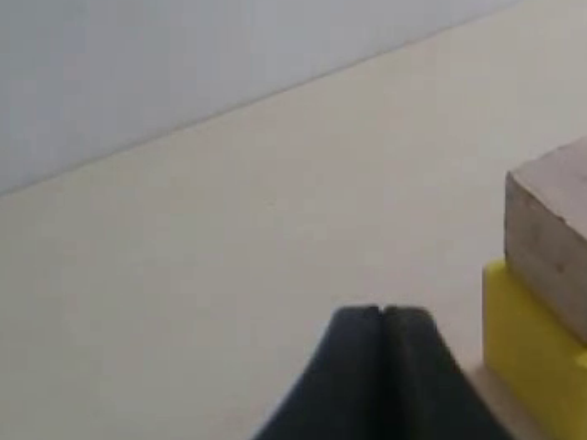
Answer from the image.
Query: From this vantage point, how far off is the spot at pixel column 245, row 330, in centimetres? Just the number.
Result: 51.7
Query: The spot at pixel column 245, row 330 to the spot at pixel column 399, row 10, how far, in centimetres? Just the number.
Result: 34.6
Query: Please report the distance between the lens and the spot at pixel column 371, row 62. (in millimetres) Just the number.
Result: 727
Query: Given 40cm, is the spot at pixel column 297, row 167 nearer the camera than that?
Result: No
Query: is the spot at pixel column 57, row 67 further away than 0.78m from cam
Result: No
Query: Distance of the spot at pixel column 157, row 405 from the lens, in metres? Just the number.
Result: 0.488
